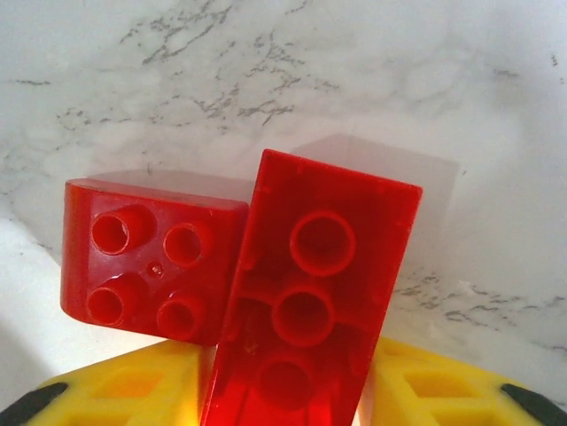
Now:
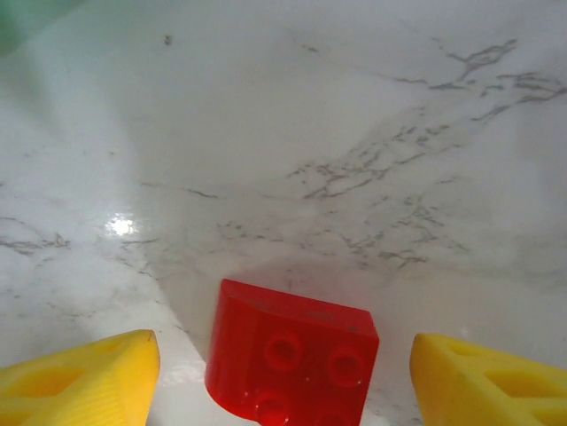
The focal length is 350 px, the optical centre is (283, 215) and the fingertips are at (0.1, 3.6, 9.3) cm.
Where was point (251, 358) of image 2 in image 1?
[86, 246]
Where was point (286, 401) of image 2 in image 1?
[125, 291]
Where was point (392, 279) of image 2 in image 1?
[258, 139]
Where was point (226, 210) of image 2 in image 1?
[62, 96]
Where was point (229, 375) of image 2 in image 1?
[69, 275]
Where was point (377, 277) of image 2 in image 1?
[242, 140]
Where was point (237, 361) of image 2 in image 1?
[76, 256]
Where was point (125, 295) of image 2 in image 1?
out of view
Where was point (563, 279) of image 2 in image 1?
[449, 100]
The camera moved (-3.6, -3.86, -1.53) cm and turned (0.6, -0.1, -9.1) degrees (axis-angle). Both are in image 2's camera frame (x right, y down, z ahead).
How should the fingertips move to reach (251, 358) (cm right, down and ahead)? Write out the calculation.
Same point in image 1: (86, 246)
Lens distortion: small
With the camera's turn undone = (86, 246) rotated by (-0.6, 0.1, 9.1) degrees = (84, 218)
Disparity in x = 84 − 251 = -167 px
Pixels from centre = 84 − 283 = -199 px
Depth = (focal length × move right − pixels from centre × move ahead) / disparity = (350 × (-3.6) − (-199) × (-1.53)) / (-167) = (-1260 − 304.47) / (-167) = -1564.47 / (-167) = 9.4 cm
Right of the camera = (x − centre x) × depth / focal length = (251 − 283) × 9.4 / 350 = -0.9 cm
Down from the camera = (y − centre y) × depth / focal length = (358 − 215) × 9.4 / 350 = 3.8 cm
From the fingertips = (right, down, depth) − fingertips = (-0.9, 3.8, 9.4) − (0.1, 3.6, 9.3) = (-1.0, 0.2, 0.1) cm
Between the fingers? yes
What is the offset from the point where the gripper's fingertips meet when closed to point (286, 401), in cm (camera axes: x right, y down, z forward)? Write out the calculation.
Same point in image 1: (125, 291)
Lens distortion: small
With the camera's turn undone = (125, 291) rotated by (-0.6, 0.1, 9.1) degrees = (115, 269)
Disparity in x = 115 − 286 = -171 px
Pixels from centre = 115 − 283 = -168 px
Depth = (focal length × move right − pixels from centre × move ahead) / disparity = (350 × (-3.6) − (-168) × (-1.53)) / (-171) = (-1260 − 257.04) / (-171) = -1517.04 / (-171) = 8.9 cm
Right of the camera = (x − centre x) × depth / focal length = (286 − 283) × 8.9 / 350 = 0.1 cm
Down from the camera = (y − centre y) × depth / focal length = (401 − 215) × 8.9 / 350 = 4.7 cm
From the fingertips = (right, down, depth) − fingertips = (0.1, 4.7, 8.9) − (0.1, 3.6, 9.3) = (0.0, 1.1, -0.4) cm
Between the fingers? yes
